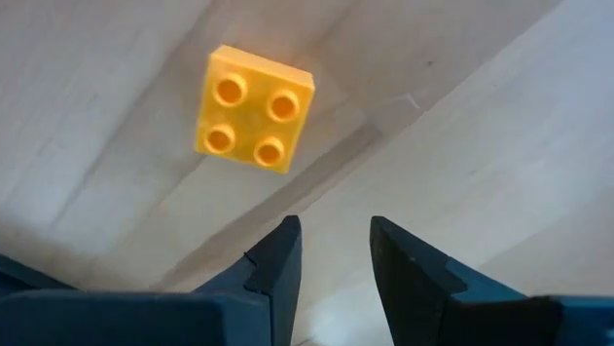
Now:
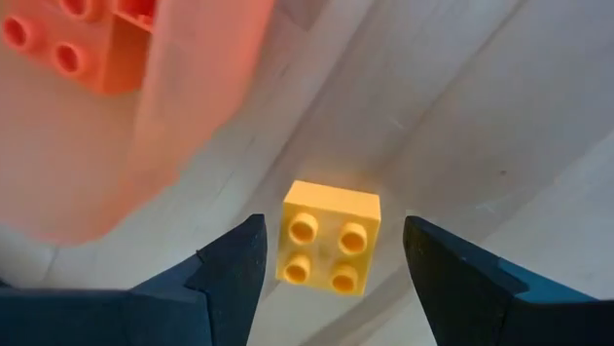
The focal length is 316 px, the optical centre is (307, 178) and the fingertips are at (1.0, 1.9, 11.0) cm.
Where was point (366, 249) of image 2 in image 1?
[296, 117]
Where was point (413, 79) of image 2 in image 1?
out of view
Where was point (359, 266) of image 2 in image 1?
[288, 135]
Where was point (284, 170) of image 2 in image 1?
[209, 32]
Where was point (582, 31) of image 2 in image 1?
out of view
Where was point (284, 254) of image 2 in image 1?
[207, 119]
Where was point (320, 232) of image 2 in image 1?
[249, 95]
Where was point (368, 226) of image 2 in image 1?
[301, 94]
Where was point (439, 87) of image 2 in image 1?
out of view
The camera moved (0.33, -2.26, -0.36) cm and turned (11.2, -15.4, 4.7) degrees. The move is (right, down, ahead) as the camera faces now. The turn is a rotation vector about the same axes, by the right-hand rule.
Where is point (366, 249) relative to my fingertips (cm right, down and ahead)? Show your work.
In image 1: (296, 117)
Lens distortion: small
Without the rotation = (296, 117) rotated by (-11.2, 15.4, -4.7) degrees = (379, 177)
Parallax in y = 177 - 249 = -72 px
Pixels from centre = 177 - 178 = -1 px
Depth = (focal length × move down - pixels from centre × move ahead) / parallax = (316 × (-2.26) - (-1) × (-0.36)) / (-72) = (-714.16 - 0.36) / (-72) = -714.52 / (-72) = 9.9 cm
Right of the camera = (x - centre x) × depth / focal length = (366 - 307) × 9.9 / 316 = 1.8 cm
Down from the camera = (y - centre y) × depth / focal length = (249 - 178) × 9.9 / 316 = 2.2 cm
From the fingertips = (right, down, depth) - fingertips = (1.8, 2.2, 9.9) - (1.0, 1.9, 11.0) = (0.8, 0.3, -1.1) cm
If I closed now, would that point be between the fingertips? yes
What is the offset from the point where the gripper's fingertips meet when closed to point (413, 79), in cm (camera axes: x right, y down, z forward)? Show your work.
In image 1: out of view, so can't triangulate
Estimated depth ≈ 10.2 cm
Right of the camera = (x - centre x) × depth / focal length = (413 - 307) × 10.2 / 316 = 3.4 cm
Down from the camera = (y - centre y) × depth / focal length = (79 - 178) × 10.2 / 316 = -3.2 cm
From the fingertips = (right, down, depth) - fingertips = (3.4, -3.2, 10.2) - (1.0, 1.9, 11.0) = (2.4, -5.1, -0.8) cm
If I closed now, would that point be between the fingertips? no
